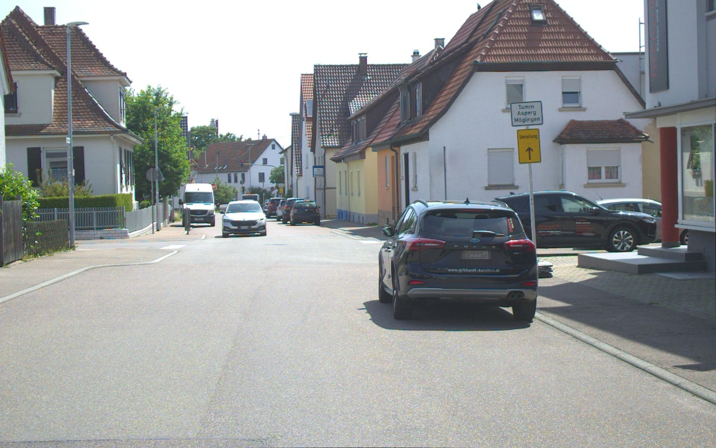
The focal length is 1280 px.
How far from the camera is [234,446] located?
8031mm

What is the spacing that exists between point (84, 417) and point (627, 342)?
651 cm

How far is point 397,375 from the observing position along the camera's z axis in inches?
442

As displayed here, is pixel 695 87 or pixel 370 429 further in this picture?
pixel 695 87

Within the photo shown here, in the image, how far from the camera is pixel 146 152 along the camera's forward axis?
6470 centimetres

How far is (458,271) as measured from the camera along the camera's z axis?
15.2 metres

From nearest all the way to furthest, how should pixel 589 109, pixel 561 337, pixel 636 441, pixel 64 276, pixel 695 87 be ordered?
pixel 636 441
pixel 561 337
pixel 695 87
pixel 64 276
pixel 589 109

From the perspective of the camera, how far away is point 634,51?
51604mm

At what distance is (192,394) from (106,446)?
209 cm

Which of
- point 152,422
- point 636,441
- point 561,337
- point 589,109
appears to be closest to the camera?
point 636,441

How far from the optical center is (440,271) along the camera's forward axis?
50.4 feet

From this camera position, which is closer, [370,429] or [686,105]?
[370,429]

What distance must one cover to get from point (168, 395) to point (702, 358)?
16.7ft

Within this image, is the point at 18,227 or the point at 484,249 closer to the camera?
the point at 484,249

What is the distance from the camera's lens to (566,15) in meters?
47.9

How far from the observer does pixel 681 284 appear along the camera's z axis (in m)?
20.1

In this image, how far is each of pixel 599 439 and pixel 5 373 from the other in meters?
5.71

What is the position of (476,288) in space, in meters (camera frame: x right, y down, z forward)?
(1.45, 0.82, 15.26)

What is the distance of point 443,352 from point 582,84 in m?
35.7

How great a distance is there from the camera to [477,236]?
15.3 m

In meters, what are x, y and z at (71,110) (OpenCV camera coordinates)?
(-12.19, -4.66, 54.85)

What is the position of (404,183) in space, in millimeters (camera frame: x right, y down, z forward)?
(2165, -1565, 56300)

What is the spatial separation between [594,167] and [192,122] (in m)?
36.4
